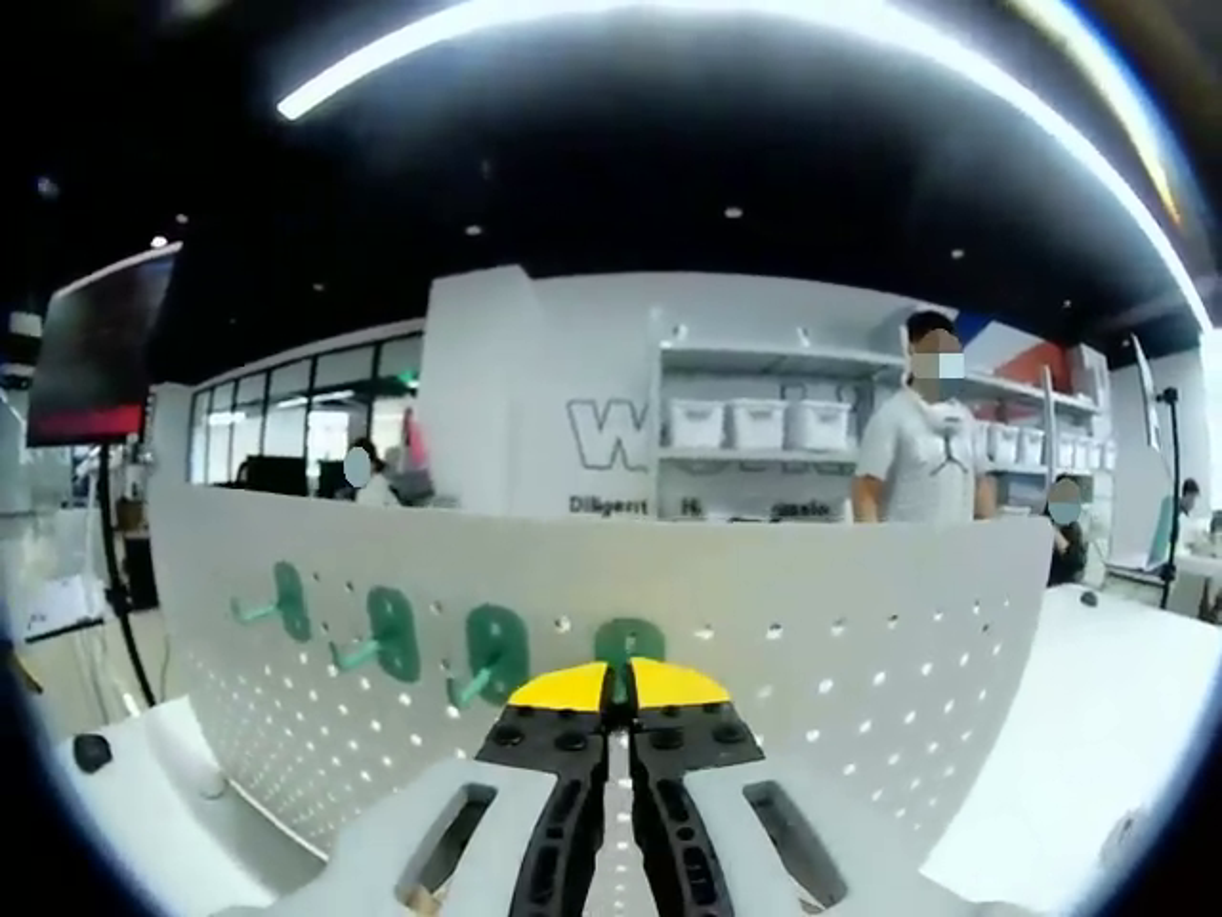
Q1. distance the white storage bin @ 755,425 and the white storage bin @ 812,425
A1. 30.2 cm

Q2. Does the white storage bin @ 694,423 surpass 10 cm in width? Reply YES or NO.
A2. YES

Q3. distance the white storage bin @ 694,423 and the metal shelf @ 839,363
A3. 101.6 cm

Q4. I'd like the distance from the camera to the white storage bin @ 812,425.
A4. 188.0 cm

